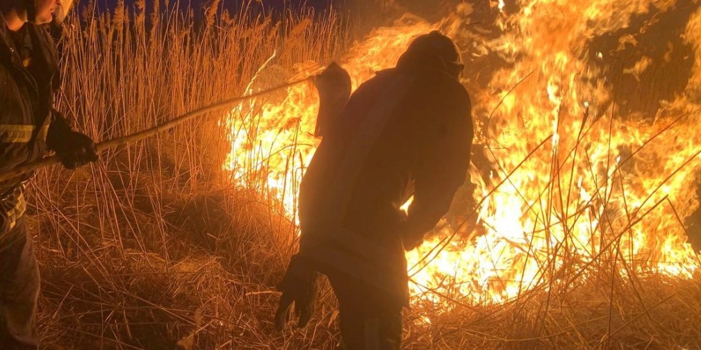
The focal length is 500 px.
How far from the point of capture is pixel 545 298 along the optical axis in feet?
9.43

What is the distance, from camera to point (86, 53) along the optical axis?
3516 mm

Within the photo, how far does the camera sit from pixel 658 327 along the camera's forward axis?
2.81 meters

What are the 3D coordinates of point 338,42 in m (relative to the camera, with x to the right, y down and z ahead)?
(-0.13, -1.46, 5.44)

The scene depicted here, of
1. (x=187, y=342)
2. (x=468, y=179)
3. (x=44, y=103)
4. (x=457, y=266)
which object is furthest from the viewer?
(x=468, y=179)

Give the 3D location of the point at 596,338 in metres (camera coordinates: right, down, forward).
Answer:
(1.32, 0.88, 2.74)

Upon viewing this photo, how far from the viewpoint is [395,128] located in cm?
175

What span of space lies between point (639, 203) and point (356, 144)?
294 cm

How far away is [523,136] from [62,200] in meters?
3.41

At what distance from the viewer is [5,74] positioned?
155 cm

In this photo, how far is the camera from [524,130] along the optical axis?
3820mm

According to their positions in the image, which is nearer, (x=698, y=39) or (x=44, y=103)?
(x=44, y=103)

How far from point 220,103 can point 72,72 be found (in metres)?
2.17

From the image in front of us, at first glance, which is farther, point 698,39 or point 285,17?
point 285,17

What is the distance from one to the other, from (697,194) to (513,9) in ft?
8.32

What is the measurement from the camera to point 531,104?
3.84 m

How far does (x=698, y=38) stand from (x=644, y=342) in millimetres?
2311

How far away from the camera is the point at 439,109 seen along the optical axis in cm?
178

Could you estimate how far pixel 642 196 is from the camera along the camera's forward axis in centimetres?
371

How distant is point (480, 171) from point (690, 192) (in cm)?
165

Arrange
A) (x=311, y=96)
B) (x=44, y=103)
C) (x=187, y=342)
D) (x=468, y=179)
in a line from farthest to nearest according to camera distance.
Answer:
(x=468, y=179) > (x=311, y=96) > (x=187, y=342) > (x=44, y=103)

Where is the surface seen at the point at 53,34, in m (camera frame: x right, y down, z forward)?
(-1.23, -0.58, 1.99)

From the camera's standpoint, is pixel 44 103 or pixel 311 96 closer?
pixel 44 103
